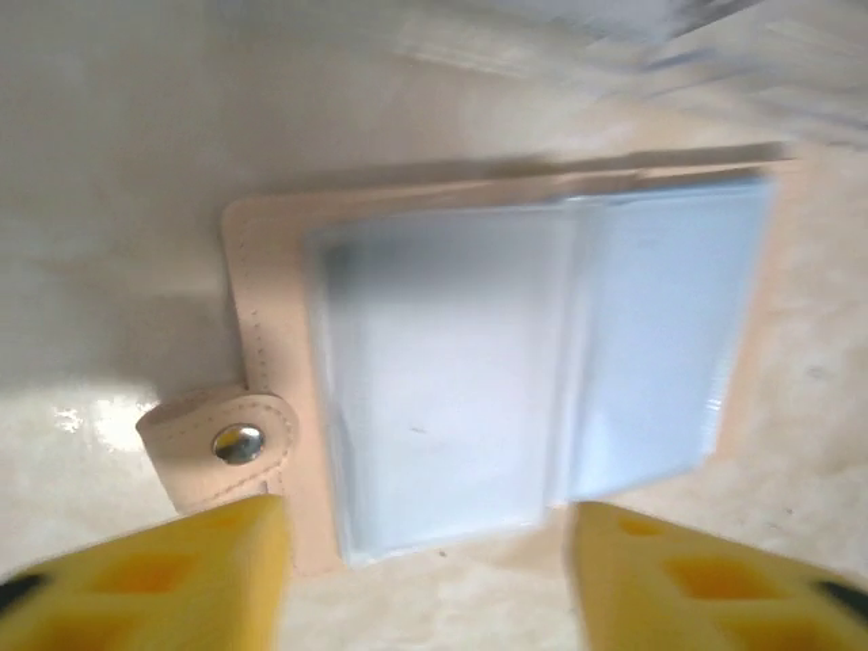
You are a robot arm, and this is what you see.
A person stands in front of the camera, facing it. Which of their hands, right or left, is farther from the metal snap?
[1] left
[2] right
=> 1
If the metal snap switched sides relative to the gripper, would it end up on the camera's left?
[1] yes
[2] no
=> 2
